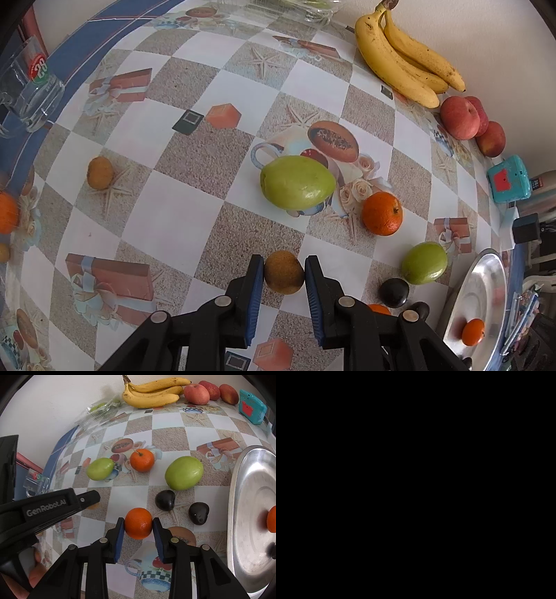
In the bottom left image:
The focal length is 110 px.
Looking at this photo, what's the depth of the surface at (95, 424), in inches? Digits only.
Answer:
12.3
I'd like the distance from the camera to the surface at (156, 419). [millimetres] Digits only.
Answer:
194
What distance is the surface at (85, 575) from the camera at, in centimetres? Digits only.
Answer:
14.4
